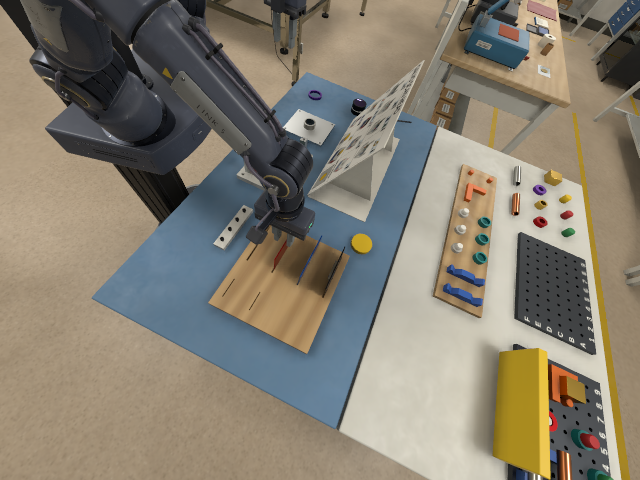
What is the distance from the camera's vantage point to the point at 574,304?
70.8 centimetres

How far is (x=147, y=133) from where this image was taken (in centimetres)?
60.2

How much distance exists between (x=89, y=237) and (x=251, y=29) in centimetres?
277.5

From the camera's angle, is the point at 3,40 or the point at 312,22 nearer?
the point at 3,40

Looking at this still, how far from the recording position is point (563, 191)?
3.114ft

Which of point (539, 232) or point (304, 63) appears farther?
point (304, 63)

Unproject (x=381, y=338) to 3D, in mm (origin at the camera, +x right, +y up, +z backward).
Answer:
(147, -236, -601)

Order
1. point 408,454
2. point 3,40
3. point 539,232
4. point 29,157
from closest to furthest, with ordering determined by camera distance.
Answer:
point 408,454 < point 539,232 < point 29,157 < point 3,40

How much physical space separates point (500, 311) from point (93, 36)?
0.985 metres

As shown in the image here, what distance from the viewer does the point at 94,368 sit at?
1.191 meters

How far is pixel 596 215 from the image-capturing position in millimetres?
2189

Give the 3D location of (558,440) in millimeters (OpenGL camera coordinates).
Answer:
(516, -433, -542)

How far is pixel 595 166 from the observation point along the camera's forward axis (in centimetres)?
252.7

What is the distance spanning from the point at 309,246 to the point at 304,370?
0.964 feet

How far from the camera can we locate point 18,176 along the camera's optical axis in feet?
5.228

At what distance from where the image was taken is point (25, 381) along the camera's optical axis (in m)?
1.133

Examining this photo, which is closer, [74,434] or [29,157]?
[74,434]

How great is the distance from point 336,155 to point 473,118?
8.503 ft

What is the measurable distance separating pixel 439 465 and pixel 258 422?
95.5cm

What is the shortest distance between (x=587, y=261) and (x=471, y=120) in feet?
7.643

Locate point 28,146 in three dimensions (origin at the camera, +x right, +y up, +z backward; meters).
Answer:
(-1.983, 0.636, -1.706)

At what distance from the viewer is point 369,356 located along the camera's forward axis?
579 millimetres

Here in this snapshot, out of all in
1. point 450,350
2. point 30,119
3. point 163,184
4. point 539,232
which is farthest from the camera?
point 30,119
